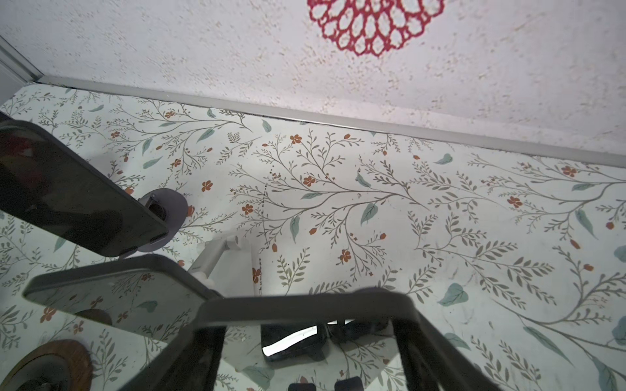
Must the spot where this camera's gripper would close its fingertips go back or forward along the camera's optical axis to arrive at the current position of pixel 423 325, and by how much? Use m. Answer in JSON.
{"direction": "back", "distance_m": 0.018}

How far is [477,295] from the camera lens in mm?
227

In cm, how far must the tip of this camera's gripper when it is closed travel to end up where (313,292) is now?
15.5

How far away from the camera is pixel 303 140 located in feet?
1.115

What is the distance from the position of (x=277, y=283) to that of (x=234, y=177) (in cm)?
15.4

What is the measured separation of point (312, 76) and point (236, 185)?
7.88 inches

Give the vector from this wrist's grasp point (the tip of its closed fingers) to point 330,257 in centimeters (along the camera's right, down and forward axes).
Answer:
(2.3, 2.4, 16.1)

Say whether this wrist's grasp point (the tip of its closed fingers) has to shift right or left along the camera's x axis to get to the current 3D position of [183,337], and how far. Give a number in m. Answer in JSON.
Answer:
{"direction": "left", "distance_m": 0.041}

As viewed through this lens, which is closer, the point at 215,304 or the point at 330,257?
the point at 215,304

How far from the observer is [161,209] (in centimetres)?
29.4

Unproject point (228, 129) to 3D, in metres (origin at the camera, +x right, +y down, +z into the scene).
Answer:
(-0.137, -0.093, 0.361)

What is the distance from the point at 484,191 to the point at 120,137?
560 millimetres

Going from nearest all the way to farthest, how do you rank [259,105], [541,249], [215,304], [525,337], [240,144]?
1. [215,304]
2. [525,337]
3. [541,249]
4. [240,144]
5. [259,105]

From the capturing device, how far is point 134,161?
13.51 inches

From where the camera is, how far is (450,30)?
0.255 m

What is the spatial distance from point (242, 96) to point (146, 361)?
1.251 ft

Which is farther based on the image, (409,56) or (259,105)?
(259,105)

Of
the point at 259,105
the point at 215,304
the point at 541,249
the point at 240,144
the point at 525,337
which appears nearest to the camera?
the point at 215,304

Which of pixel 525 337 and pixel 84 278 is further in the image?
pixel 525 337

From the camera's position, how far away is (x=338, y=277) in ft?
0.804

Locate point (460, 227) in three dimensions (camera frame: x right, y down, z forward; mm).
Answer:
(179, 42, 262)

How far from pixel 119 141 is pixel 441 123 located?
1.746 feet

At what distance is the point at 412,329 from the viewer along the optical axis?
0.253 ft

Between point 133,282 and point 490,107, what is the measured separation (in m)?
0.435

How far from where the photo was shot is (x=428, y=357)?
6.9cm

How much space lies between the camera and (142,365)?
0.719ft

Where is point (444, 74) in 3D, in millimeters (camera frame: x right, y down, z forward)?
(181, -146, 296)
